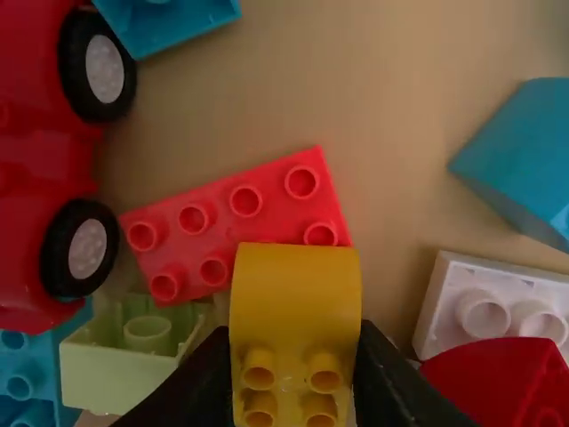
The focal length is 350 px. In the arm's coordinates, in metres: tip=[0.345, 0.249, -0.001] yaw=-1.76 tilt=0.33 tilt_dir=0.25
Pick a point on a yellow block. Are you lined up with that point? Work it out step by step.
Yellow block: pixel (296, 288)
Where the gripper would land: (293, 342)
Error right in the image ≈ 0.003 m
Error up in the image ≈ 0.019 m
Image right, in the arm's axes = (cos(yaw), sin(yaw)) = (cos(-1.76), sin(-1.76)) = (-0.188, -0.982)
Image up, in the arm's axes = (-sin(yaw), cos(yaw)) = (0.982, -0.188)
Move = error right * image right + error up * image up = 0.003 * (-0.188, -0.982) + 0.019 * (0.982, -0.188) = (0.018, -0.007) m
New position = tip + move = (0.345, 0.249) + (0.018, -0.007) = (0.363, 0.242) m
Length of the move = sqrt(0.018^2 + (-0.007)^2) = 0.019 m
Lined up (within 0.02 m)? 0.019 < 0.02, so yes
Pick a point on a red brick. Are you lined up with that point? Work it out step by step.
Red brick: pixel (227, 223)
Where the gripper would land: (293, 342)
Error right in the image ≈ -0.019 m
Error up in the image ≈ 0.032 m
Image right, in the arm's axes = (cos(yaw), sin(yaw)) = (cos(-1.76), sin(-1.76)) = (-0.188, -0.982)
Image up, in the arm's axes = (-sin(yaw), cos(yaw)) = (0.982, -0.188)
Move = error right * image right + error up * image up = -0.019 * (-0.188, -0.982) + 0.032 * (0.982, -0.188) = (0.035, 0.013) m
New position = tip + move = (0.345, 0.249) + (0.035, 0.013) = (0.380, 0.262) m
Length of the move = sqrt(0.035^2 + 0.013^2) = 0.037 m
Lined up (within 0.02 m)? 0.037 >= 0.02, so no
